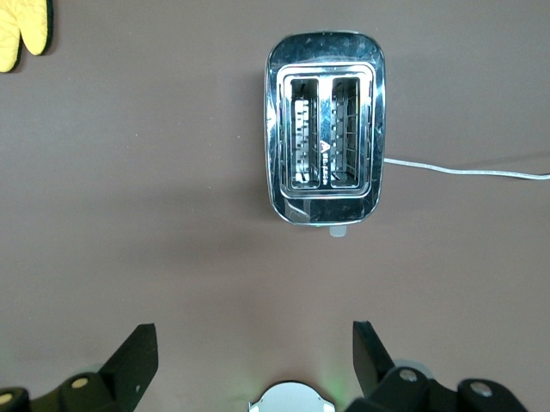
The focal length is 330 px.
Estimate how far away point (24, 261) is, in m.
0.675
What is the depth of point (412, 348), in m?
0.686
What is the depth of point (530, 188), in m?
0.605
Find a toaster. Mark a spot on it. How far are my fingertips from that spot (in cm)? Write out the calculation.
Where the fingertips would meet: pixel (255, 328), depth ≈ 16.4 cm
Toaster: pixel (325, 128), depth ≈ 43.1 cm
Ahead = object depth − fingertip depth = 43.1 − 16.4 = 26.7 cm
Right of the fingertips ≈ 7.3 cm
Down from the fingertips ≈ -16.2 cm
Straight-line distance = √(ahead² + right² + down²) = √(26.7² + 7.3² + (-16.2)²) = 32.1 cm
